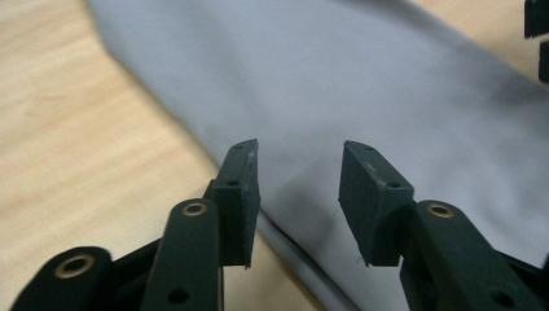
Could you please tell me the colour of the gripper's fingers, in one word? Black
distance the grey fabric at (337, 91) and the point at (259, 157)
Answer in inches. Just the number. 2.6
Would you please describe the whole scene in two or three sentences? A grey piece of fabric lies on a light wood-grain surface, with one of its edges running diagonally across the view. Two dark gripper fingers reach in from the bottom, held apart above the fabric near that edge. Part of another dark object is visible at the upper right.
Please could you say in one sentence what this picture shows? The picture shows a dark two-fingered gripper, open above a grey cloth on a light wooden-looking surface.
delta depth the point at (409, 74) vs the point at (407, 222), in inches? Just the number. 4.3
Tell me how far into the scene the grey fabric at (337, 91) sits, measured from the camera. Answer in inches. Just the number. 6.7
